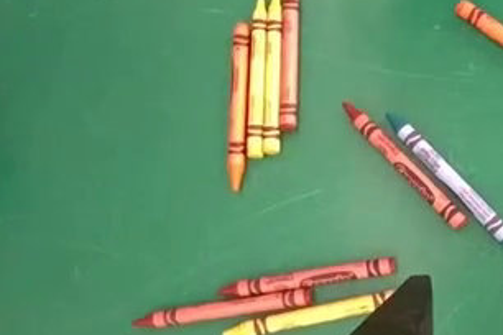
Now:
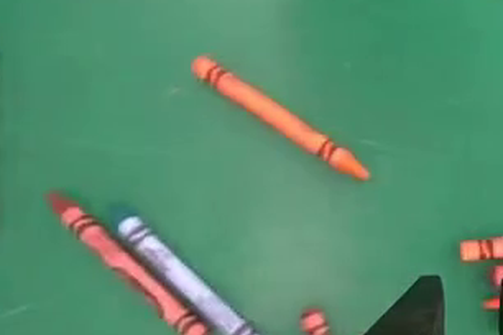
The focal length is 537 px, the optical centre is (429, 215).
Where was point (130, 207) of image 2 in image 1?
[405, 117]
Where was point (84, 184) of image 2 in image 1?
[370, 97]
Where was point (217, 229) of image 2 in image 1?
[474, 139]
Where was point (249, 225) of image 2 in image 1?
[499, 138]
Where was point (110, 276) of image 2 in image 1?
[392, 170]
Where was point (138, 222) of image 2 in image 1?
[412, 129]
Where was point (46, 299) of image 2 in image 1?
[340, 185]
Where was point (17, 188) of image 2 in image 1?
[317, 97]
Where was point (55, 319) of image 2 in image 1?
[346, 201]
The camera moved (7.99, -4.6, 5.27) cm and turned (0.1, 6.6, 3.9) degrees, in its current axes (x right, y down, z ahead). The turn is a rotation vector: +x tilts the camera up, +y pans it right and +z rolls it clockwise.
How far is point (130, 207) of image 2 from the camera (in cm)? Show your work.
Match in image 1: (405, 117)
Lens distortion: small
Corrected for the turn = (405, 117) rotated by (-0.1, -6.6, -3.9) degrees = (336, 121)
Shift in x = 336 - 130 = 206 px
Pixels from centre = 336 - 429 = -93 px
Depth = (focal length · move right - pixels from centre · move ahead) / shift = (537 · 7.99 - (-93) · 5.27) / 206 = (4290.63 - (-490.11)) / 206 = 4780.74 / 206 = 23.2 cm
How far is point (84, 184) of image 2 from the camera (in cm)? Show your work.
Match in image 1: (370, 97)
Lens distortion: small
Corrected for the turn = (370, 97) rotated by (-0.1, -6.6, -3.9) degrees = (298, 102)
Shift in x = 298 - 84 = 214 px
Pixels from centre = 298 - 429 = -131 px
Depth = (focal length · move right - pixels from centre · move ahead) / shift = (537 · 7.99 - (-131) · 5.27) / 214 = (4290.63 - (-690.37)) / 214 = 4981 / 214 = 23.3 cm
